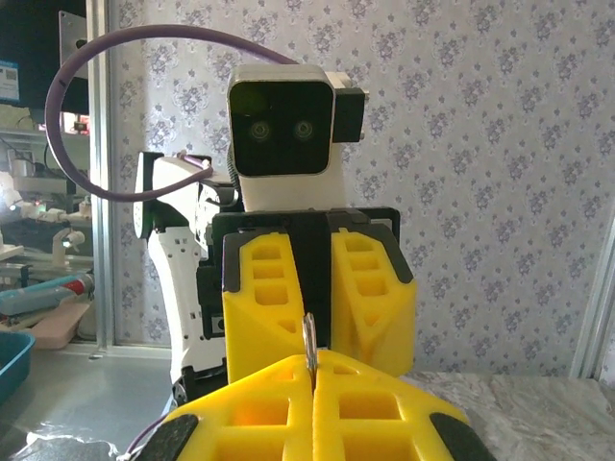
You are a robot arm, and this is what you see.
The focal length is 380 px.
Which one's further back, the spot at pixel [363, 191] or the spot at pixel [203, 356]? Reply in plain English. That's the spot at pixel [363, 191].
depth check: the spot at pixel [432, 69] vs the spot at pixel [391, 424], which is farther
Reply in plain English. The farther one is the spot at pixel [432, 69].
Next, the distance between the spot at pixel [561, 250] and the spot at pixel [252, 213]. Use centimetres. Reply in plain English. Looks like 82.3 centimetres.
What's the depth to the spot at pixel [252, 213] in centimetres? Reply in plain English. Looks like 17.0 centimetres.
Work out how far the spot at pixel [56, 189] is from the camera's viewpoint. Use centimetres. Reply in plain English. It's roughly 79.3 centimetres from the lens.
